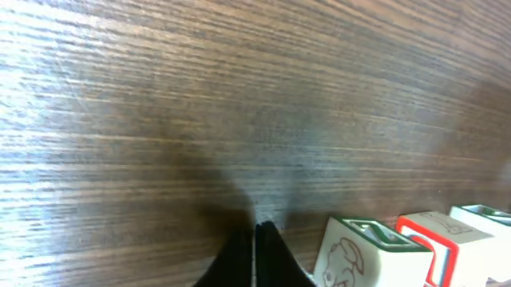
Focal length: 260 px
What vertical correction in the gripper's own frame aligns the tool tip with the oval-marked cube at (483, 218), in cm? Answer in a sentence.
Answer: The up/down move of the end effector in its own frame that lines it up with the oval-marked cube at (483, 218) is 2.7 cm down.
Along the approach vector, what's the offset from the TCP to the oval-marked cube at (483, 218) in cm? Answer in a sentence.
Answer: In the gripper's forward direction, the gap from the tips to the oval-marked cube at (483, 218) measures 3.9 cm.
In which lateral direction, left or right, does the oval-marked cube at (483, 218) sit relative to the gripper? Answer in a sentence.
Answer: The side of the gripper that the oval-marked cube at (483, 218) is on is the right.
